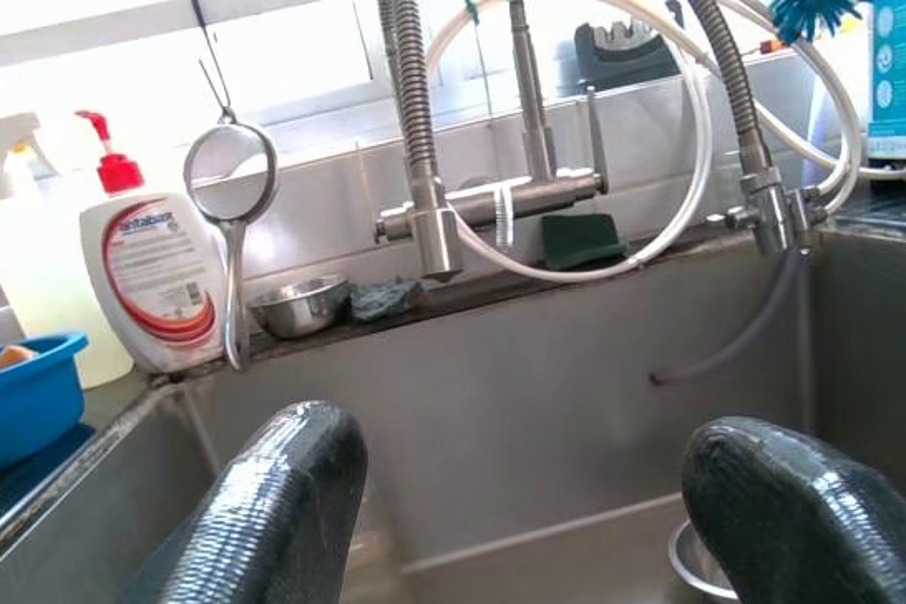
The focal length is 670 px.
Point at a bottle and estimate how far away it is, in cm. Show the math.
Position in the image: (153, 253)
Edges: (105, 120), (190, 365)
Apparent span = sqrt((190 - 105)^2 + (365 - 120)^2) = 259 px
Actual span ≈ 18.7 cm
Depth = focal length * actual span / apparent span = 670 * 18.7 / 259 = 48.4 cm
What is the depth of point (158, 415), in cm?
47.3
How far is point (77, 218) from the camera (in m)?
0.482
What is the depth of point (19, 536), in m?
0.303
